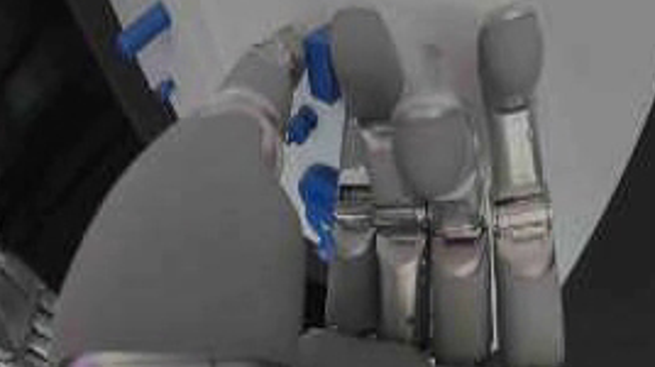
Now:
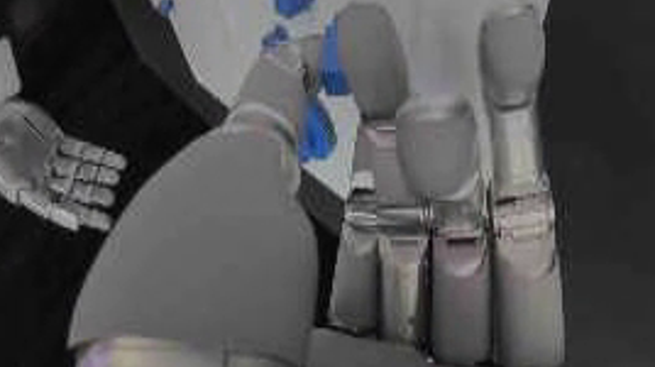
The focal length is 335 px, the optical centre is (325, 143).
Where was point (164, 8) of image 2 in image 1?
[164, 91]
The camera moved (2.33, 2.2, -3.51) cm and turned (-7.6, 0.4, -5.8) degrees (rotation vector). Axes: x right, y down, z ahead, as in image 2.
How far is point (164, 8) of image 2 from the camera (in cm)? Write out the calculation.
In image 1: (164, 91)
Lens distortion: too large to triangulate
Depth ~ 29.3 cm
